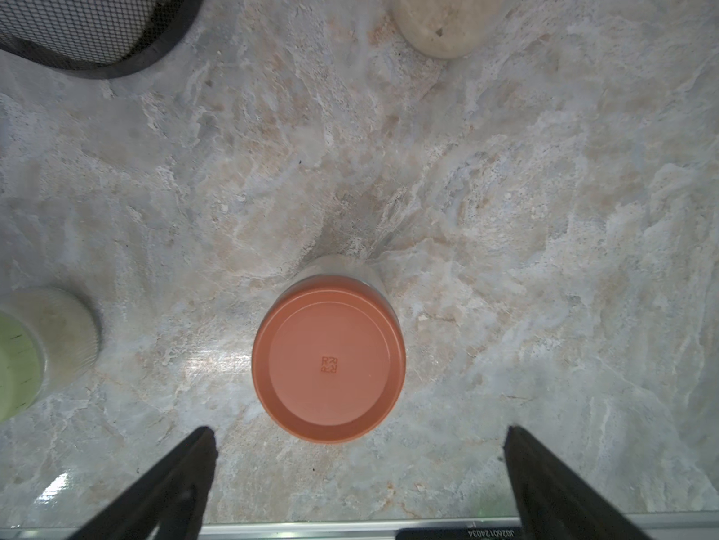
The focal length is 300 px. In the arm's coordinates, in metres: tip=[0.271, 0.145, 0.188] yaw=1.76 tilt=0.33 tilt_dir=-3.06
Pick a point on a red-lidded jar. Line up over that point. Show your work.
Red-lidded jar: pixel (327, 357)
Going straight down, the gripper lands at: (362, 363)
Error right in the picture ≈ -0.018 m
Error up in the picture ≈ 0.003 m
Picture right, in the arm's axes = (cos(yaw), sin(yaw)) = (cos(1.76), sin(1.76)) = (-0.188, 0.982)
Picture up, in the arm's axes = (-sin(yaw), cos(yaw)) = (-0.982, -0.188)
Move = error right × picture right + error up × picture up = -0.018 × (-0.188, 0.982) + 0.003 × (-0.982, -0.188) = (0.000, -0.018) m
New position = tip + move = (0.271, 0.145) + (0.000, -0.018) = (0.271, 0.127) m
Distance to move = √(0.000² + (-0.018)²) = 0.018 m
Lined up before moving (within 0.02 m)? 0.018 < 0.02, so yes
